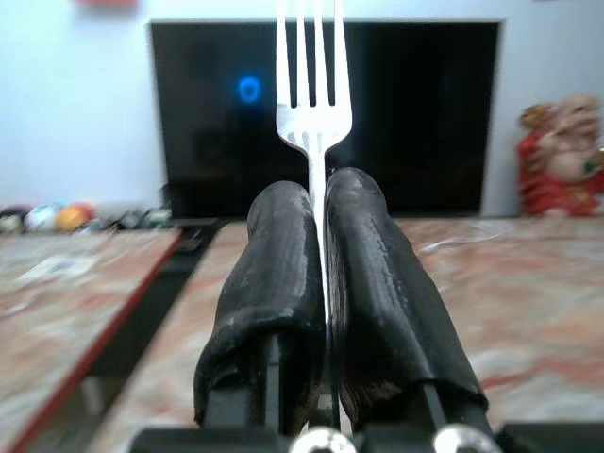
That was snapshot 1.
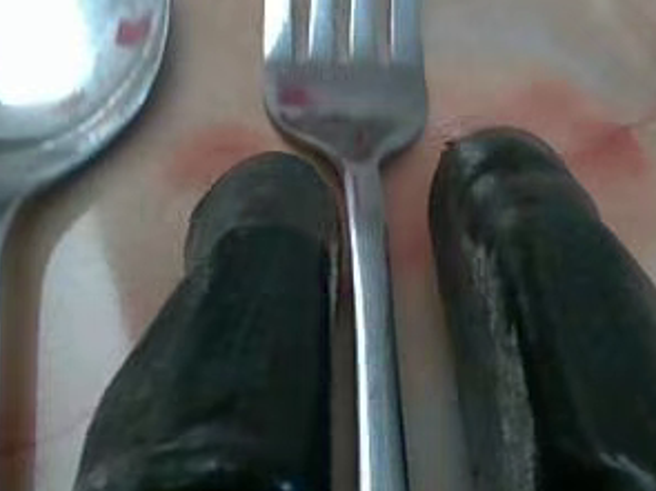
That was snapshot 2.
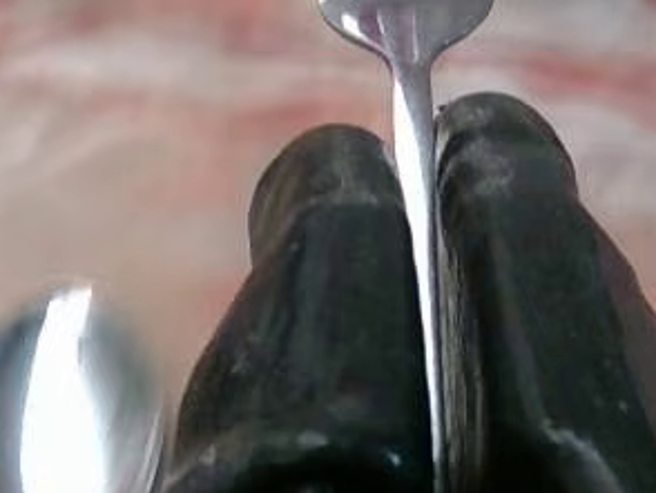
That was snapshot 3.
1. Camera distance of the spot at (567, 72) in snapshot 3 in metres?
Roughly 0.348 meters.
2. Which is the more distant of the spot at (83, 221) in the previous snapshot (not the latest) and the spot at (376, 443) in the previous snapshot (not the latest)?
The spot at (83, 221) in the previous snapshot (not the latest) is further away.
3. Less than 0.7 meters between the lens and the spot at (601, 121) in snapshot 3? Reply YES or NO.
YES
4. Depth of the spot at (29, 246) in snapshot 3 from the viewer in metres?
Roughly 0.245 meters from the viewpoint.
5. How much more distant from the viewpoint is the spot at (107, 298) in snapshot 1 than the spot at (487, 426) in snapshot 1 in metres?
My estimate is 0.540 meters.
